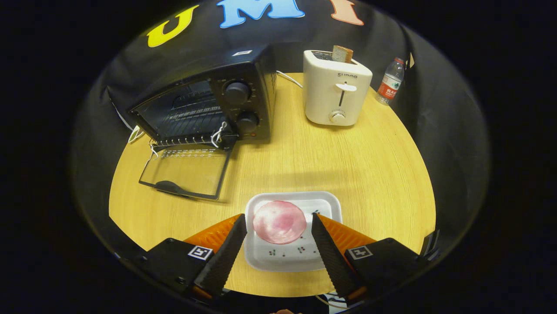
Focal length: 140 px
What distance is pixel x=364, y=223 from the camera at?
Roughly 18 centimeters
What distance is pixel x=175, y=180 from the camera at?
Roughly 24 centimeters
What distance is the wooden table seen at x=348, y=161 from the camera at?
Roughly 26 centimeters
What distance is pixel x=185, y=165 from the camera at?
Roughly 27 centimeters
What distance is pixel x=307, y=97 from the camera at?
Roughly 27 centimeters
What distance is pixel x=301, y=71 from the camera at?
Roughly 52 centimeters
